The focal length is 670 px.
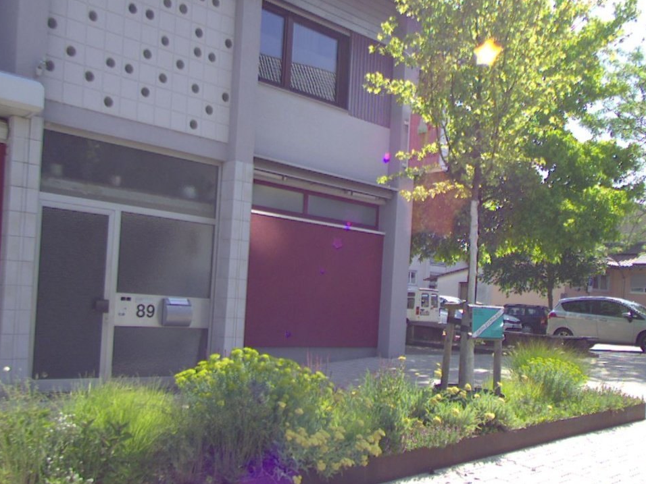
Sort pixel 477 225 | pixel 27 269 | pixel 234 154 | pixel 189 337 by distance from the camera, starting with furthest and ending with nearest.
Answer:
pixel 477 225 → pixel 234 154 → pixel 189 337 → pixel 27 269

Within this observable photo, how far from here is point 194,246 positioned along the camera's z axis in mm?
8250

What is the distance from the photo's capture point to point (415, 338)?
6.47m

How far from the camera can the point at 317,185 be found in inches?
420

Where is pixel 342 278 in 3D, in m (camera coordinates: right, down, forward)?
(0.30, 0.58, 10.99)

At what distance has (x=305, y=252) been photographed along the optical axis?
10.5m

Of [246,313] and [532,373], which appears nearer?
[532,373]

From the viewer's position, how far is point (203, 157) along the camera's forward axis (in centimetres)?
835

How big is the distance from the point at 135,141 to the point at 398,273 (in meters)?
50.6

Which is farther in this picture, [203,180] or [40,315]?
[203,180]

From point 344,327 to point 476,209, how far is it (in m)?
5.99

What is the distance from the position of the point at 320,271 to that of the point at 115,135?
159 inches

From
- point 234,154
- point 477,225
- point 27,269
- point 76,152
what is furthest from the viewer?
point 477,225

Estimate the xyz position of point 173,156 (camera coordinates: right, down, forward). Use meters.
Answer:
(-1.89, -1.03, 8.47)

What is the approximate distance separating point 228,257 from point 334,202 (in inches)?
93.6

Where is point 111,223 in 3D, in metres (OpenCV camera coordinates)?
(-2.52, -0.21, 7.95)

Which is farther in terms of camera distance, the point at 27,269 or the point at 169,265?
the point at 169,265

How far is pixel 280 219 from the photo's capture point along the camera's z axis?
10148mm

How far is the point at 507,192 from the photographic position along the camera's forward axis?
50.6 ft

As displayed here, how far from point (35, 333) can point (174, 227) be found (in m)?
2.21

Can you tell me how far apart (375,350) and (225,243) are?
3.28 metres

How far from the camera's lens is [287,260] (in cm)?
1021

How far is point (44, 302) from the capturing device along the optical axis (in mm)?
7237
